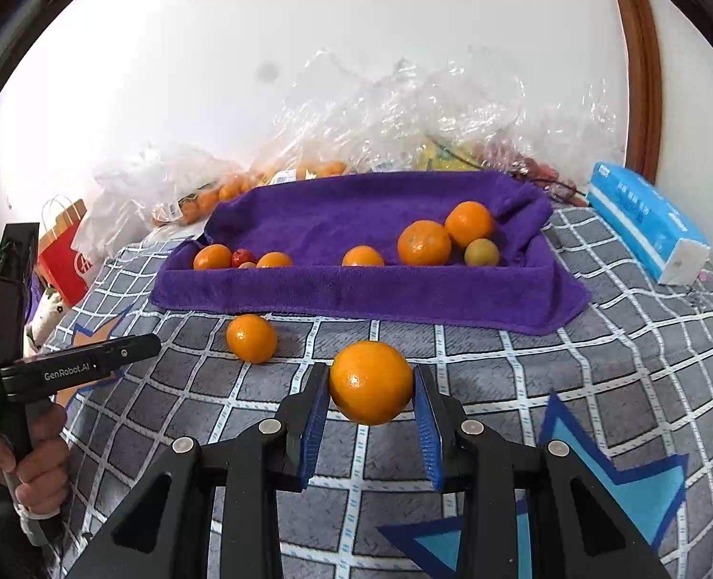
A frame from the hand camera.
From where the camera sits, does the surface at (172, 184) lie nearer than the surface at (182, 131)? -> Yes.
Find the depth of the surface at (432, 157). -> 35.1cm.
Does the gap between the lens and the surface at (205, 312) exceed 53cm? -> No.
distance from the surface at (327, 294) to the surface at (182, 131)? -> 55.9cm.
From where the camera stands, is the surface at (327, 294) or the surface at (513, 345) closer? -> The surface at (513, 345).
Let me know the depth of the surface at (536, 343). -> 15.6cm.
